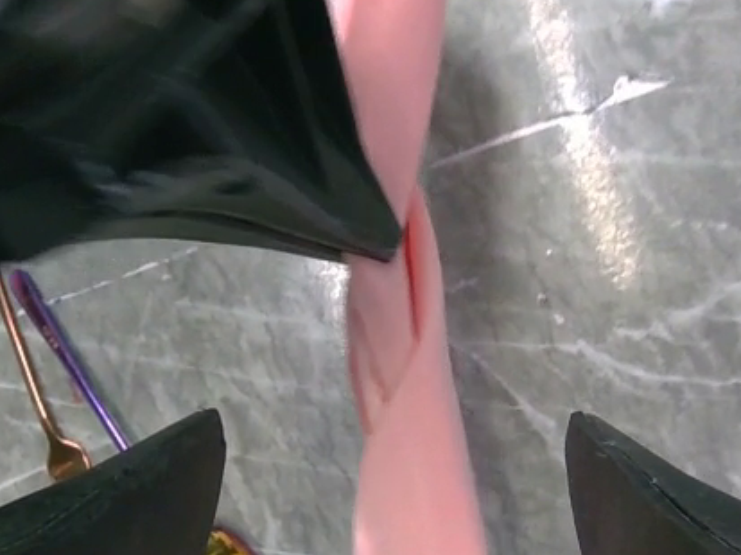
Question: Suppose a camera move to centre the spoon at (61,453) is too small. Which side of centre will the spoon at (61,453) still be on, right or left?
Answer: left

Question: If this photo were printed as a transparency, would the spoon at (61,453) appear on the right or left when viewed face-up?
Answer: left

